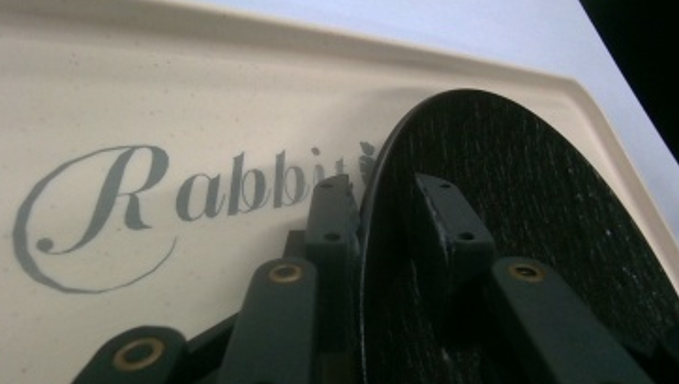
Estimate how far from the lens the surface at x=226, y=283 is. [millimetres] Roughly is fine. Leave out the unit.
97

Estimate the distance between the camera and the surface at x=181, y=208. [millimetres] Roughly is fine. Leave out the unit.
97

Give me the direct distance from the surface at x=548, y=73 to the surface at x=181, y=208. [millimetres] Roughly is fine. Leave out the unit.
258

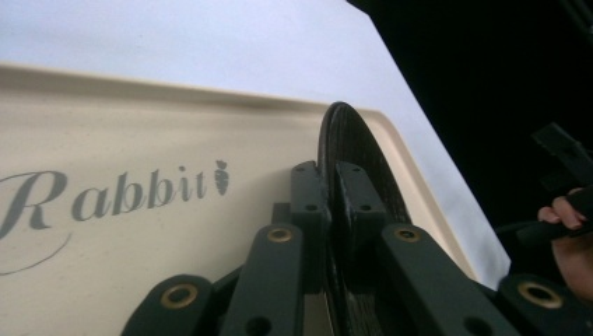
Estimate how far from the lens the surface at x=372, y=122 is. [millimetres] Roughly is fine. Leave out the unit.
343

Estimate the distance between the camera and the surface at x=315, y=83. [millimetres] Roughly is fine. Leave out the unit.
295

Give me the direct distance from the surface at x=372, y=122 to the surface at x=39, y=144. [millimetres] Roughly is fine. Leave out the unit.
297

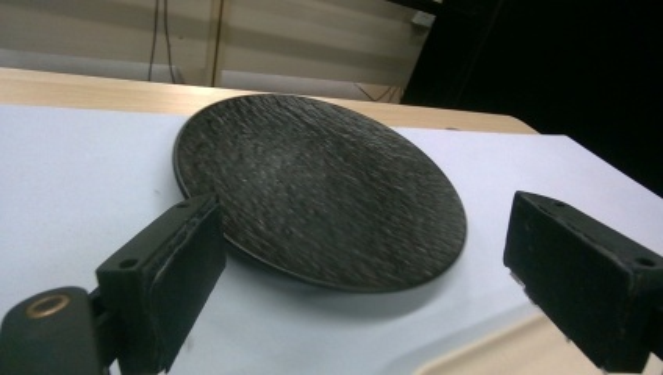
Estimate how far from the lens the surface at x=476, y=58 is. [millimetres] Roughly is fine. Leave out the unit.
1402

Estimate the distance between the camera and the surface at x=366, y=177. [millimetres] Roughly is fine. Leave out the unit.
274

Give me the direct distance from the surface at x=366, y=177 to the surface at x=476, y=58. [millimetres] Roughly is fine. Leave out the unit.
1371

